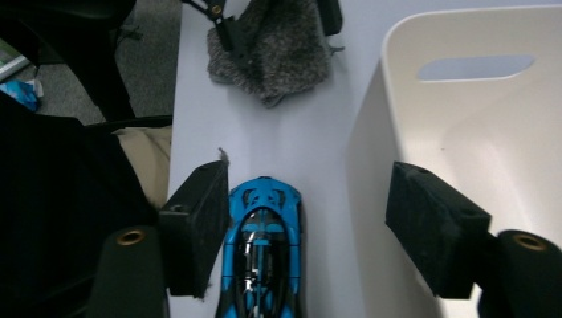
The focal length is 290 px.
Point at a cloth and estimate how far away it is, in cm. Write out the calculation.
Position in the image: (280, 24)
Opposite edges: (208, 53), (330, 53)
Span in the image = 330 − 208 = 122 px
True span ≈ 12.1 cm
Depth = focal length × true span ÷ span in the image = 290 × 12.1 ÷ 122 = 28.8 cm
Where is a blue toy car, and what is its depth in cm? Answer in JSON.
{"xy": [260, 286], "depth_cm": 21.6}
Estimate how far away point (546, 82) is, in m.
0.229
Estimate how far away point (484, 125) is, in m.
0.284
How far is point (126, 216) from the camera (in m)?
0.331
